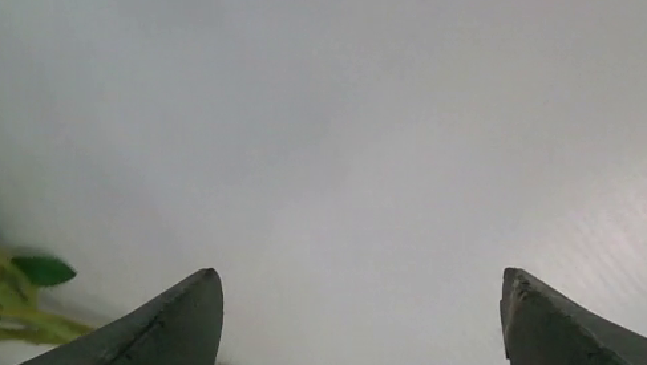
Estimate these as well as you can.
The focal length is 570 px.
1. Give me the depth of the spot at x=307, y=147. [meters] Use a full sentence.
In this image, the depth of the spot at x=307, y=147 is roughly 0.252 m.
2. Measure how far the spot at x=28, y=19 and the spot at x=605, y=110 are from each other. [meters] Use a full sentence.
The distance of the spot at x=28, y=19 from the spot at x=605, y=110 is about 0.251 m.
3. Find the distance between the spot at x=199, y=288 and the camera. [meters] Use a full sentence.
The range from the camera to the spot at x=199, y=288 is 0.129 m.
